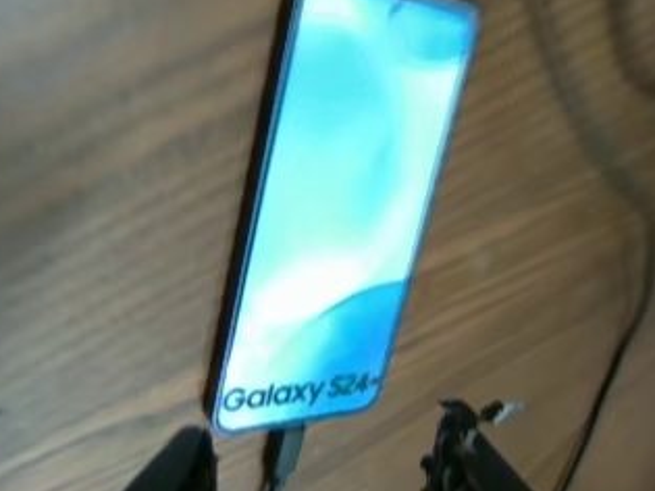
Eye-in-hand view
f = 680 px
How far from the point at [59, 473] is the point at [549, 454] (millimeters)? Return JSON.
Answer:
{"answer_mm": 290}
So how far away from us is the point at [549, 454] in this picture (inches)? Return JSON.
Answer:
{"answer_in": 15.9}
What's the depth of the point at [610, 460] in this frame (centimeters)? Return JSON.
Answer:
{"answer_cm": 45.5}
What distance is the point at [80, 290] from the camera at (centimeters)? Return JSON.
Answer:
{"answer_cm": 19.6}
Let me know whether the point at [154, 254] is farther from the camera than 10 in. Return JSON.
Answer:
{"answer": false}
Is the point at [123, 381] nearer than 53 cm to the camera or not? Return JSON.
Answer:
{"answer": true}
